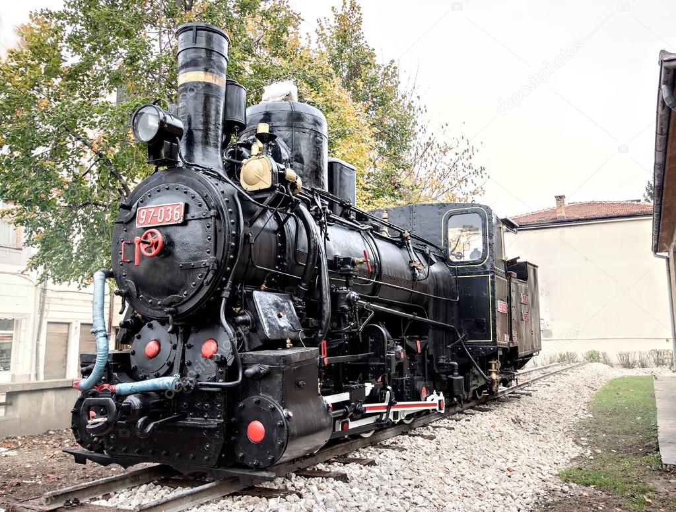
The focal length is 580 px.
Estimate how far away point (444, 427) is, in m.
7.500
